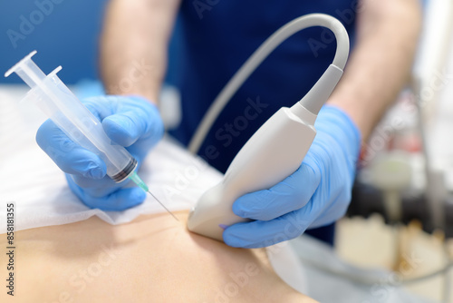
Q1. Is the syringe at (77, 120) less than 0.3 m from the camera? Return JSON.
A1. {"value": false}

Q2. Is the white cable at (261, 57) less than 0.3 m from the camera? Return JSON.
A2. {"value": false}

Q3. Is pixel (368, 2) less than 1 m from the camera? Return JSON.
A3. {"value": true}

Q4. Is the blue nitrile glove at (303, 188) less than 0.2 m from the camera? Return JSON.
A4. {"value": false}

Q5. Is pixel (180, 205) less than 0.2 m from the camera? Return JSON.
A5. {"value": false}

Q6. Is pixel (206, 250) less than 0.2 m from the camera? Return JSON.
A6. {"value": false}

